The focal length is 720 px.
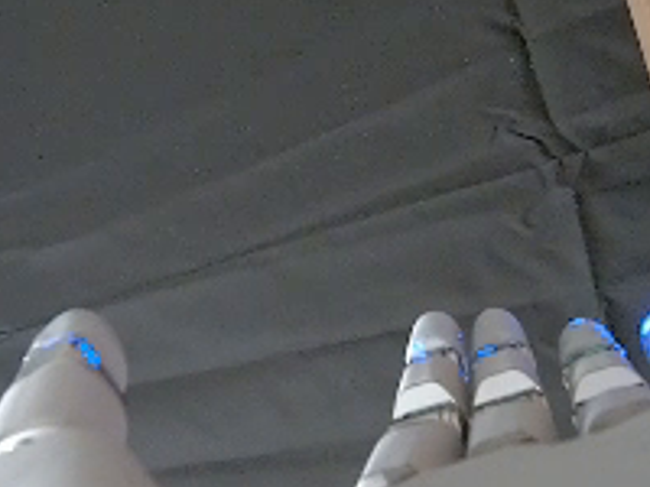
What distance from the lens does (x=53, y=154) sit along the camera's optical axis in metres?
0.846

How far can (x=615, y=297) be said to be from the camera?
0.588 m

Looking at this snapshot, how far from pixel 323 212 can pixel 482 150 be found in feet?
0.525

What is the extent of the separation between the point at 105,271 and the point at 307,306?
244 mm

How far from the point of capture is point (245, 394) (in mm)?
701

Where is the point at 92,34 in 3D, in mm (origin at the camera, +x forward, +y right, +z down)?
(861, -279, -230)

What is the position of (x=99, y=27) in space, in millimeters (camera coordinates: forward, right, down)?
(860, -271, -236)

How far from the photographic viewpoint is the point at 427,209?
665mm

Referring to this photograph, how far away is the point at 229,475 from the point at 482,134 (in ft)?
1.248

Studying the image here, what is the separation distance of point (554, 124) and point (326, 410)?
0.311m

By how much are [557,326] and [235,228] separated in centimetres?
32.5

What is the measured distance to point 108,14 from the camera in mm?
858

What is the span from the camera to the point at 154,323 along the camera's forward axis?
2.466 feet

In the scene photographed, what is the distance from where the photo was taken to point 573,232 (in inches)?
24.03

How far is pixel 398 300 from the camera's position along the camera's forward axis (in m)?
0.661

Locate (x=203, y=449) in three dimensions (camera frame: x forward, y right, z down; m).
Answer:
(0.705, -0.121, 0.188)

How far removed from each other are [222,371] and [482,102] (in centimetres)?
34.5

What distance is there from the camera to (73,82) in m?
0.857
